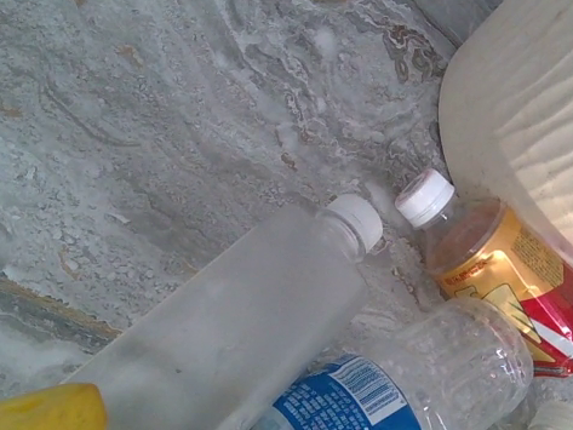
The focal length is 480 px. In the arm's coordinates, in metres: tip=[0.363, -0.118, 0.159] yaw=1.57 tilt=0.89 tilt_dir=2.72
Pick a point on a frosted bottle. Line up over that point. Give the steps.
Frosted bottle: at (231, 351)
Going straight down, the gripper lands at: (230, 404)
Offset right in the picture: about -0.001 m
Offset up in the picture: about 0.017 m
Picture right, in the arm's axes = (cos(yaw), sin(yaw)) = (cos(1.57), sin(1.57)) = (0.001, 1.000)
Picture up, in the arm's axes = (-sin(yaw), cos(yaw)) = (-1.000, 0.001)
Move = offset right * picture right + offset up * picture up = -0.001 * (0.001, 1.000) + 0.017 * (-1.000, 0.001) = (-0.017, -0.001) m
Goal = tip + move = (0.363, -0.118) + (-0.017, -0.001) = (0.346, -0.119) m
Distance to move = sqrt((-0.017)^2 + (-0.001)^2) = 0.017 m
Lined up before the move (within 0.02 m)? 0.017 < 0.02, so yes
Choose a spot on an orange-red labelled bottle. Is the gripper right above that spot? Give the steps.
Orange-red labelled bottle: at (509, 279)
Going straight down, the gripper lands at: (230, 404)
Offset right in the picture: about 0.138 m
Offset up in the picture: about 0.059 m
Picture right, in the arm's axes = (cos(yaw), sin(yaw)) = (cos(1.57), sin(1.57)) = (0.001, 1.000)
Picture up, in the arm's axes = (-sin(yaw), cos(yaw)) = (-1.000, 0.001)
Move = offset right * picture right + offset up * picture up = 0.138 * (0.001, 1.000) + 0.059 * (-1.000, 0.001) = (-0.059, 0.138) m
Goal = tip + move = (0.363, -0.118) + (-0.059, 0.138) = (0.304, 0.020) m
Distance to move = sqrt((-0.059)^2 + 0.138^2) = 0.150 m
Lined up (within 0.02 m)? 0.150 >= 0.02, so no
